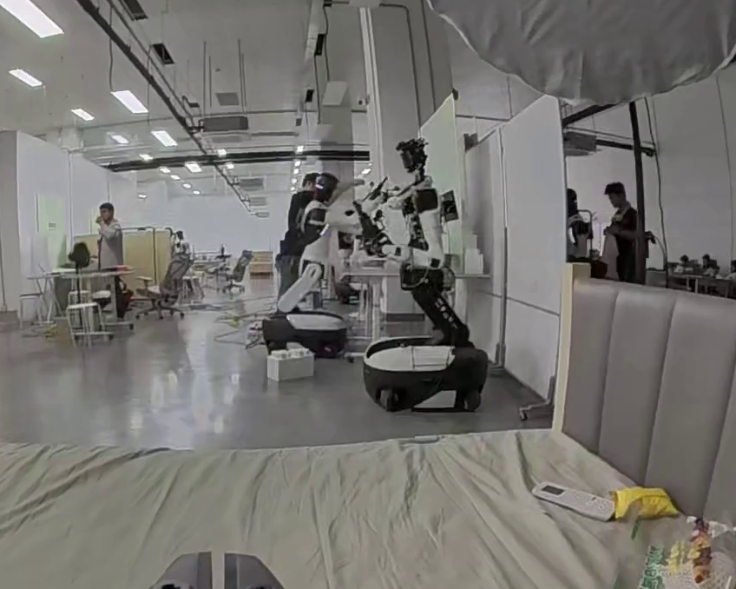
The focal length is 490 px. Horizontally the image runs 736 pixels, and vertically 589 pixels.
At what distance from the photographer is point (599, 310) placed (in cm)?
99.1

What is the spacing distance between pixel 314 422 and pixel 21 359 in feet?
10.854

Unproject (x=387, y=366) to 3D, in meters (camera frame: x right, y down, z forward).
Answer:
(0.115, 0.394, 2.759)

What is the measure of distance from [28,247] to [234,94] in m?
4.008

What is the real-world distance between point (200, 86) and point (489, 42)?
739.1cm

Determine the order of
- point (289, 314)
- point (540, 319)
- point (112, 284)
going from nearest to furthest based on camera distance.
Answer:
point (540, 319) → point (289, 314) → point (112, 284)

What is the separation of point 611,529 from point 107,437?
7.813ft

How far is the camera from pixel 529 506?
2.510ft

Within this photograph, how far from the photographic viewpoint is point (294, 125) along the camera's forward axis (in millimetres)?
7473

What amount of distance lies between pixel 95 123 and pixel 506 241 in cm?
660.3

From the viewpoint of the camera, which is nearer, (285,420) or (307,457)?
(307,457)

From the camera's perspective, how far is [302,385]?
3.339m

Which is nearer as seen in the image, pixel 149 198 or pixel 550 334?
pixel 550 334

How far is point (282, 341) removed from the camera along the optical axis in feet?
13.010

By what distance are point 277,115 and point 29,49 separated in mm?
3952

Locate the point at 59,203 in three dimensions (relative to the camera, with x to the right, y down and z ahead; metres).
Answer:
(-4.704, -1.560, 6.580)

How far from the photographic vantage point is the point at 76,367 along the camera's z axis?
365.3cm

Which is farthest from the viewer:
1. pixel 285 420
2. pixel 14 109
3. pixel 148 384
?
pixel 14 109

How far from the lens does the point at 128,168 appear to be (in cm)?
674.5

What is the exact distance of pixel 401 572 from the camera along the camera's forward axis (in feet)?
1.923

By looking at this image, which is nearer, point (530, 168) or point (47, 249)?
point (530, 168)

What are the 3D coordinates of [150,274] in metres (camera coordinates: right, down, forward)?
(-2.977, -0.325, 6.354)

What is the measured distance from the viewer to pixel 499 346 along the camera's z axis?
3.677 metres
